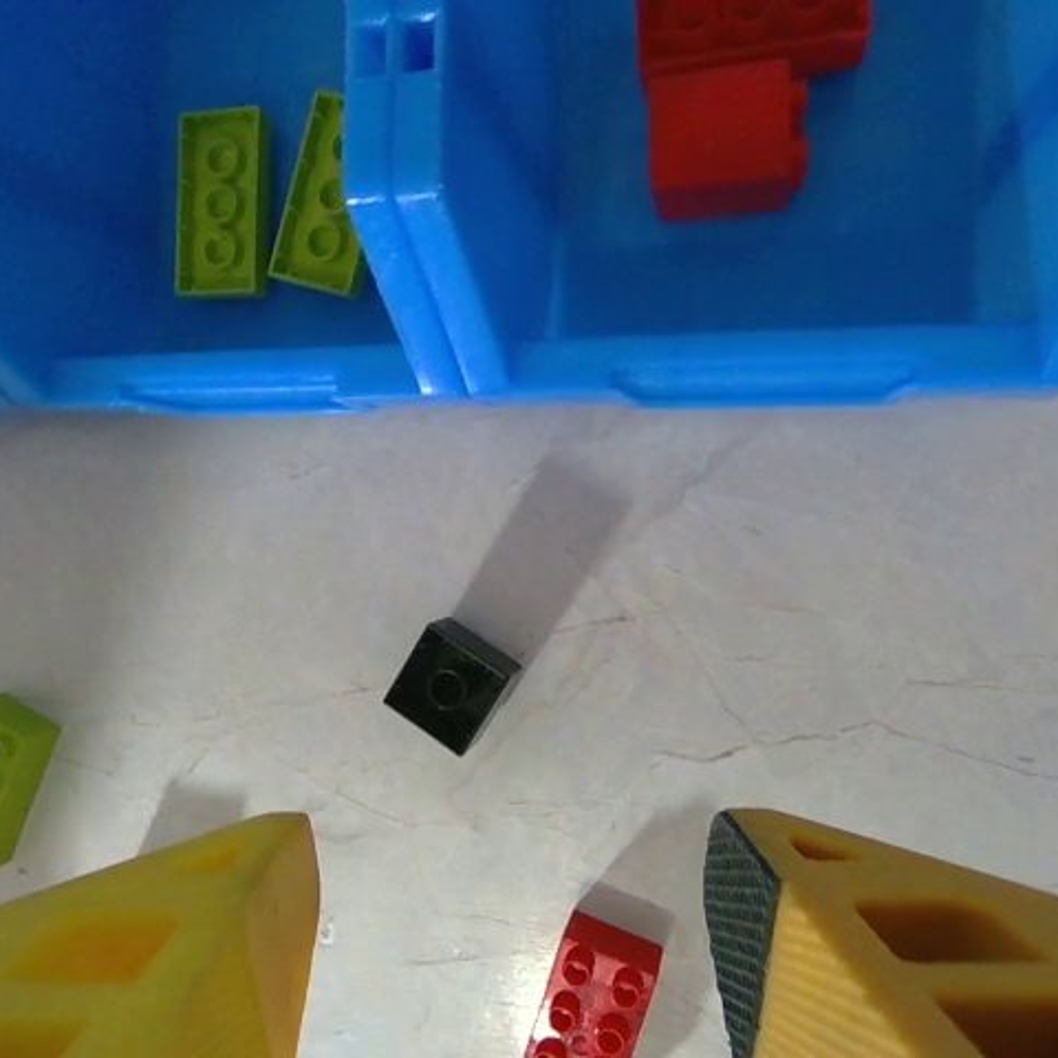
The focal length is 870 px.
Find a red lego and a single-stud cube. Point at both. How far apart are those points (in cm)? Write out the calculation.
Red lego: pixel (605, 975), depth ≈ 26.8 cm
Single-stud cube: pixel (452, 684), depth ≈ 27.7 cm
Difference in the image plane ≈ 10.2 cm
Depth difference = 27.7 - 26.8 = 0.9 cm
Straight-line distance = √(difference in the image plane² + depth difference²) = √(10.2² + 0.9²) = 10.2 cm
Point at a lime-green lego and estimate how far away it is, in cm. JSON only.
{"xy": [3, 739], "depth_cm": 32.5}
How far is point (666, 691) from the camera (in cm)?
28.0
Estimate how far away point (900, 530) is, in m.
0.261
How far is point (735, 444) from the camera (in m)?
0.273
